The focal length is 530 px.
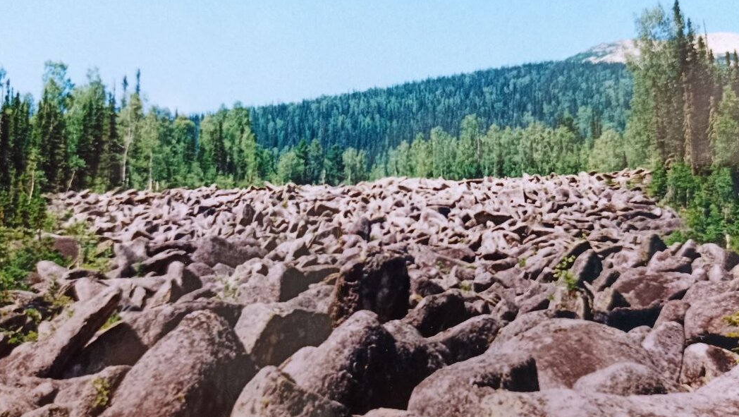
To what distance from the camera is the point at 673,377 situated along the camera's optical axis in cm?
617

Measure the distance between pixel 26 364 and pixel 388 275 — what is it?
5361mm

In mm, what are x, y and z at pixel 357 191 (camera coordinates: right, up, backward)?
(-409, 570, -18072)

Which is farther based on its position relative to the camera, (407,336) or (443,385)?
(407,336)

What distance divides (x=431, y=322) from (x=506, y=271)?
118 inches

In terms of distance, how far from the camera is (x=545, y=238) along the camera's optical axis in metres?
11.1

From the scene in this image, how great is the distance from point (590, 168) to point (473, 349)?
45272 mm

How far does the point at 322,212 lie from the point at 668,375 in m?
10.9

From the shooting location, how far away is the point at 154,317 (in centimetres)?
813

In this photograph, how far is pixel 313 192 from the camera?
61.4 ft

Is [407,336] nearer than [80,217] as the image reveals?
Yes

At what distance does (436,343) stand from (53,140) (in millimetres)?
14035

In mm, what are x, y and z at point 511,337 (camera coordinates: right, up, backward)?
(1866, -1695, -6944)

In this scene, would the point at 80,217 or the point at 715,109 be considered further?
the point at 80,217

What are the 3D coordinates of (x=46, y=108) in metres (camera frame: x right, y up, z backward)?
(-9.20, 2.86, -15.57)

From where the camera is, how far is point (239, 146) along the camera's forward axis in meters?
52.5

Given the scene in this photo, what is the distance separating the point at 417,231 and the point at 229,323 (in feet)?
20.6

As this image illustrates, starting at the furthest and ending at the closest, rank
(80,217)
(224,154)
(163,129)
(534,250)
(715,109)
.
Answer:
(224,154) > (163,129) > (80,217) > (534,250) > (715,109)

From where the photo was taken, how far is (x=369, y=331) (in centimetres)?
609

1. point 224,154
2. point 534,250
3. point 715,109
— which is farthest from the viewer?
point 224,154

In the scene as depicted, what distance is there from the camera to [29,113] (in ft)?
49.2

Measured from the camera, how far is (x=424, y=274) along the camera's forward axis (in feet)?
32.6

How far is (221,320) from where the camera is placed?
665cm
